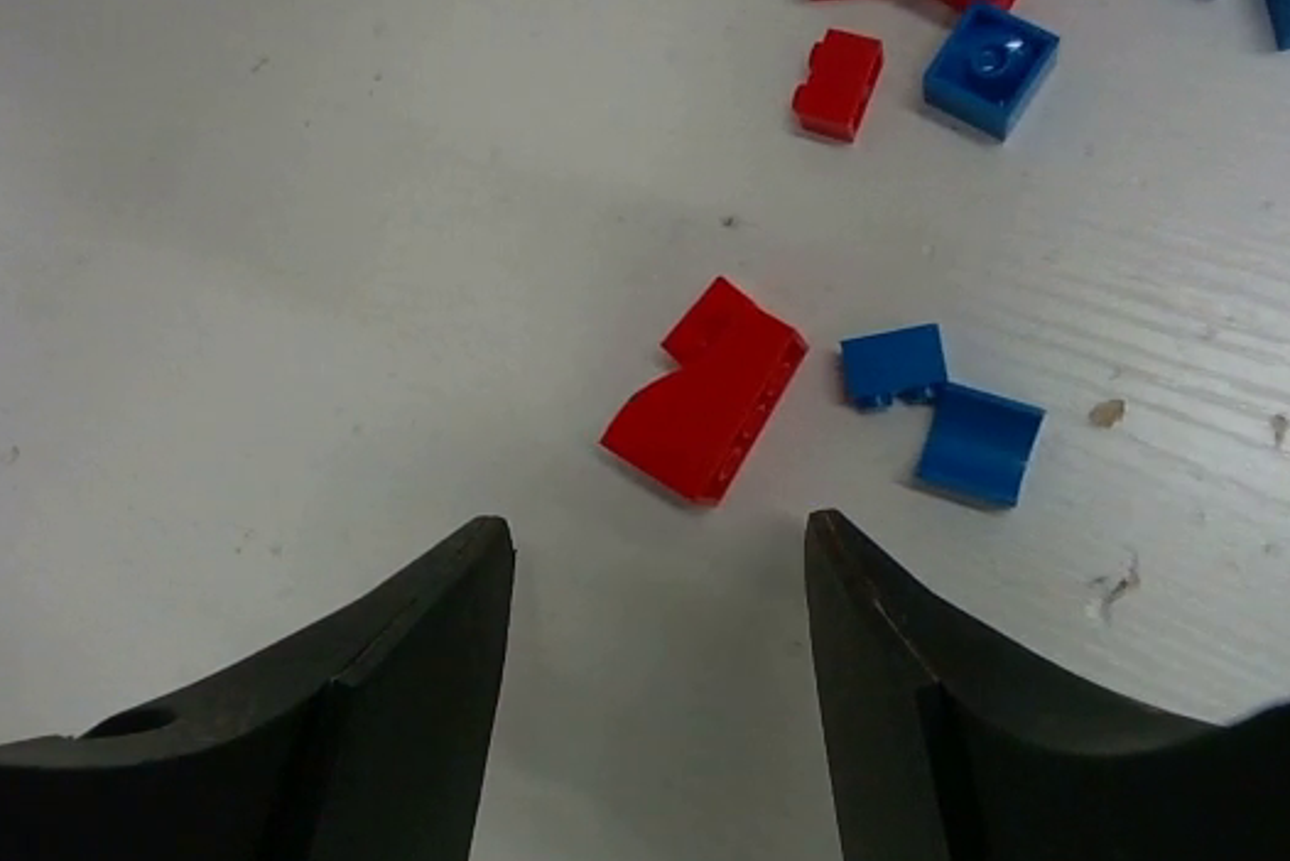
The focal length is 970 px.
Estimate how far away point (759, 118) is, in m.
0.17
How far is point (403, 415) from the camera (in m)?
0.18
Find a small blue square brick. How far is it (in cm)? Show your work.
Location: (994, 60)
Opposite edges: (963, 119), (1015, 16)
Apparent span = sqrt((1015 - 963)**2 + (119 - 16)**2) = 115 px
True span ~ 1.8 cm
Distance = focal length * true span / apparent span = 970 * 1.8 / 115 = 15.2 cm
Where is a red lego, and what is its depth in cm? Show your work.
Location: (690, 428)
Opposite edges: (655, 478), (762, 310)
Apparent span = sqrt((762 - 655)**2 + (478 - 310)**2) = 199 px
True span ~ 3.2 cm
Distance = focal length * true span / apparent span = 970 * 3.2 / 199 = 15.6 cm
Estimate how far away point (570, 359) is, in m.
0.18
